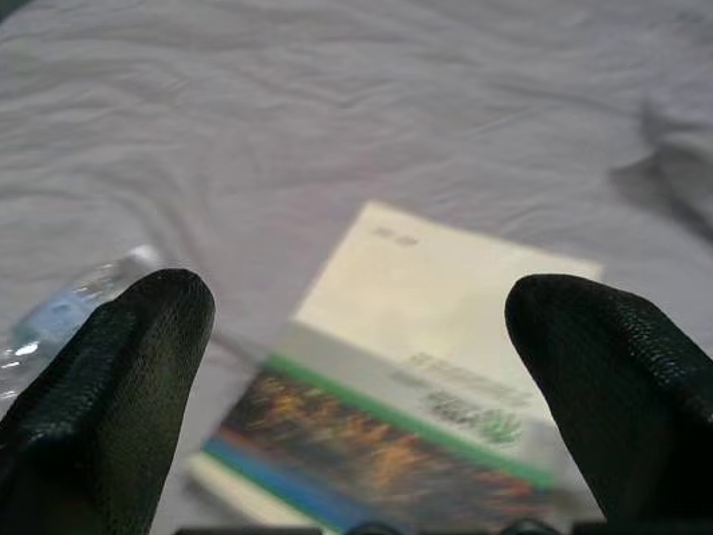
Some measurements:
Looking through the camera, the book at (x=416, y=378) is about 390 millimetres away.
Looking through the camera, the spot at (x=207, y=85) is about 705 millimetres away.
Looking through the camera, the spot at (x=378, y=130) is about 622 millimetres away.
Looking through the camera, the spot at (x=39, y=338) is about 375 millimetres away.
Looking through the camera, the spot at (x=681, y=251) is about 464 millimetres away.
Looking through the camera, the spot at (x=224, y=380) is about 386 millimetres away.
